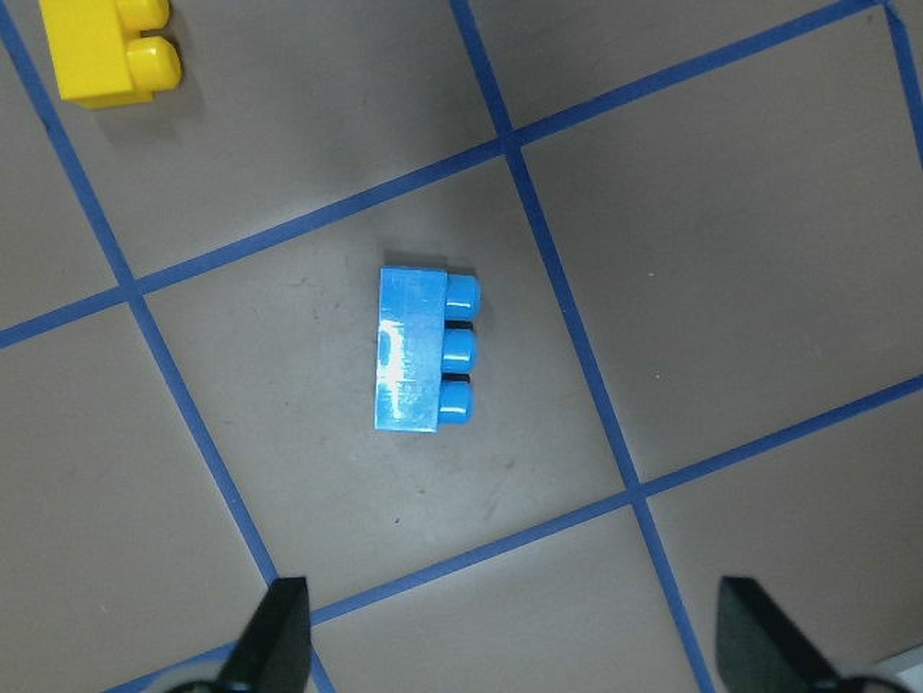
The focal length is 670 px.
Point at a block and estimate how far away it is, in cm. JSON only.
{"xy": [424, 350], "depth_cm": 38.2}
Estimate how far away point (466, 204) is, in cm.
40.0
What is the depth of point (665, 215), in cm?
40.7
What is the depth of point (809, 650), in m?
0.114
